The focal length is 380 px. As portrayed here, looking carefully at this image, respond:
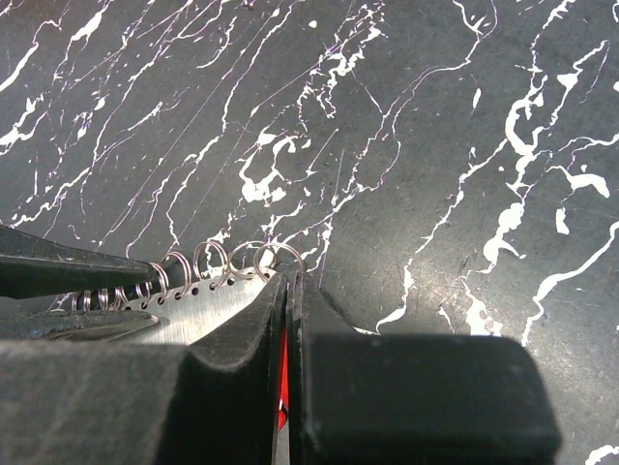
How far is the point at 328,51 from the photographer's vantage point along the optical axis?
0.21 metres

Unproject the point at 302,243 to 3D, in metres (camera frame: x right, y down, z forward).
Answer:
(-0.004, 0.004, 0.187)

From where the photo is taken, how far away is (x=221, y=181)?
0.21 metres

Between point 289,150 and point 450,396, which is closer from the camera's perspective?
point 450,396

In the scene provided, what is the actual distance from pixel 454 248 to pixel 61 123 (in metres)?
0.26

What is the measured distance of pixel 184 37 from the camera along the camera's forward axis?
241 mm

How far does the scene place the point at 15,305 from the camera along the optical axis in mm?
226

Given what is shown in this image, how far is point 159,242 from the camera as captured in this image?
20.9cm

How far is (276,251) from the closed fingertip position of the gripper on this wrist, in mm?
42

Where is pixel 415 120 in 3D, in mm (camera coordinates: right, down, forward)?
(52, -57, 187)

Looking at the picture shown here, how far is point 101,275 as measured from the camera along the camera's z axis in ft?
0.58

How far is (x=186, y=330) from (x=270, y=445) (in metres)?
0.13

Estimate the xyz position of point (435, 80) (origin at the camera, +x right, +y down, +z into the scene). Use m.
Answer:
(0.063, -0.077, 0.189)

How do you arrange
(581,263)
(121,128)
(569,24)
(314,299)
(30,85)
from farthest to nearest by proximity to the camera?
(30,85)
(121,128)
(569,24)
(581,263)
(314,299)

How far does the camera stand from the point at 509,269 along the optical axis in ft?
0.52

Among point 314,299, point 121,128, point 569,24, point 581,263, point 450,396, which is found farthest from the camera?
point 121,128

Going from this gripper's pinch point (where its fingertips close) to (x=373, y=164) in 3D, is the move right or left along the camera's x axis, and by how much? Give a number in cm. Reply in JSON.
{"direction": "right", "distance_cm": 3.9}

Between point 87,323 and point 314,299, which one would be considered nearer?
point 314,299

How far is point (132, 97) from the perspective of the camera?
241mm

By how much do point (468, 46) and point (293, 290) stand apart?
15.6 centimetres

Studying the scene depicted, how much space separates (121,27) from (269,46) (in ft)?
0.38

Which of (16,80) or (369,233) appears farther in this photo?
(16,80)

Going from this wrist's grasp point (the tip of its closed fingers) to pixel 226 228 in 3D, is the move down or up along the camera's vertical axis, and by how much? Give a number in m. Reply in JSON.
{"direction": "up", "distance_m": 0.021}

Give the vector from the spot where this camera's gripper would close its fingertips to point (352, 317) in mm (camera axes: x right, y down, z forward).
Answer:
(27, 20, 23)

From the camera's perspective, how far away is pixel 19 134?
0.855 feet

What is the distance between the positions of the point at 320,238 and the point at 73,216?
157mm
